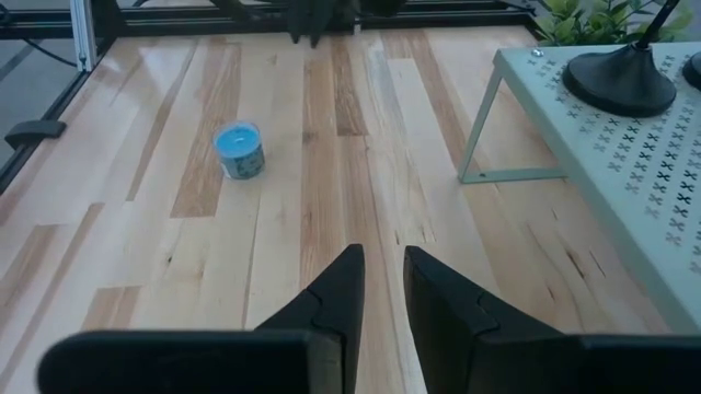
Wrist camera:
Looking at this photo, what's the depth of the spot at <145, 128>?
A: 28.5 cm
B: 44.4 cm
B
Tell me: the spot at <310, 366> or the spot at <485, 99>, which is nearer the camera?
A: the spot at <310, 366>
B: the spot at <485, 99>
A
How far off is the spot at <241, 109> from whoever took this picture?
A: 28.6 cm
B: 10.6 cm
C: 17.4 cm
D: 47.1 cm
D
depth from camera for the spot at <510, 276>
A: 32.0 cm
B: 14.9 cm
A
